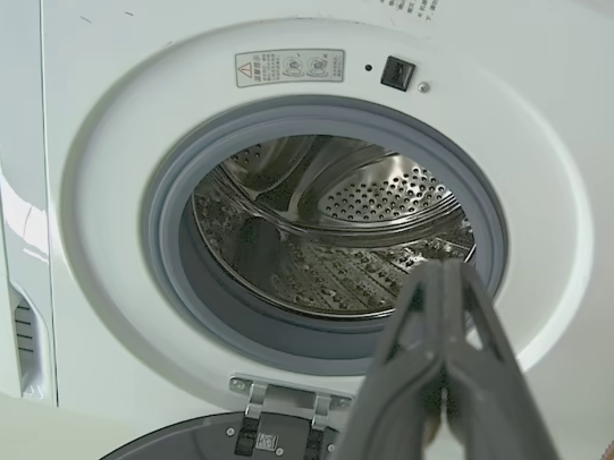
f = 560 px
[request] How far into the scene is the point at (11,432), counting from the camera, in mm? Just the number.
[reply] 1387
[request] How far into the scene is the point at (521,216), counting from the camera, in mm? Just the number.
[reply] 493
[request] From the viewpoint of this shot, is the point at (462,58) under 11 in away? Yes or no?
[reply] no
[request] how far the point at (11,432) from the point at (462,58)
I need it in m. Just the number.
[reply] 1.371
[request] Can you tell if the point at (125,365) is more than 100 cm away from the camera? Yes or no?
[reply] no
